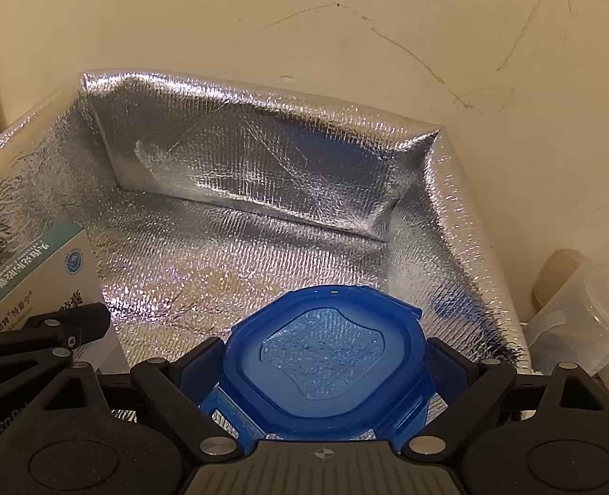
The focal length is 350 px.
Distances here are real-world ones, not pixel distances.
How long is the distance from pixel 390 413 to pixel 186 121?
0.729ft

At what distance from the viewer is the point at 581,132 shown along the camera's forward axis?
20.4 cm

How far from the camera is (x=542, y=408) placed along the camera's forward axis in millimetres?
59

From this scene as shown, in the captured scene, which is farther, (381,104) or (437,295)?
(381,104)

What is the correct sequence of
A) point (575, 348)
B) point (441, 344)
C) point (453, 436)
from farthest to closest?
point (575, 348), point (441, 344), point (453, 436)

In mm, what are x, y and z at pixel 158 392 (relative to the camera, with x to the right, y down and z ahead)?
(-35, 34, 75)

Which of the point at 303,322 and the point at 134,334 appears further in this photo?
the point at 134,334

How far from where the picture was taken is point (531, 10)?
0.163m

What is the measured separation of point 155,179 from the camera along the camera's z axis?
269mm

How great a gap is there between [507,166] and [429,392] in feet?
0.697

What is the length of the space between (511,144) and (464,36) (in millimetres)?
91

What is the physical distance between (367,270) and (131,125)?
0.218m

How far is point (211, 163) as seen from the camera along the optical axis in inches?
9.99

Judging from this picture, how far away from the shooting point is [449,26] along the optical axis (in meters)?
0.191

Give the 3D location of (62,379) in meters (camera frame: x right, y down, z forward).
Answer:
(-0.064, 0.033, 0.072)

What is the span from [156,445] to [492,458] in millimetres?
61

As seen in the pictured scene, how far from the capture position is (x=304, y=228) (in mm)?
283

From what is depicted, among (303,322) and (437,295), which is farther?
(437,295)

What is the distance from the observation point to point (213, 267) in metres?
0.275

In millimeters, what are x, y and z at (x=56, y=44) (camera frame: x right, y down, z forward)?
(-249, -202, 243)

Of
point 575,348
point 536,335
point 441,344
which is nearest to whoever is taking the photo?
point 441,344

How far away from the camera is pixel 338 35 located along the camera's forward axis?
214 millimetres

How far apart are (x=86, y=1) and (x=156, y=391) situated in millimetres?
332
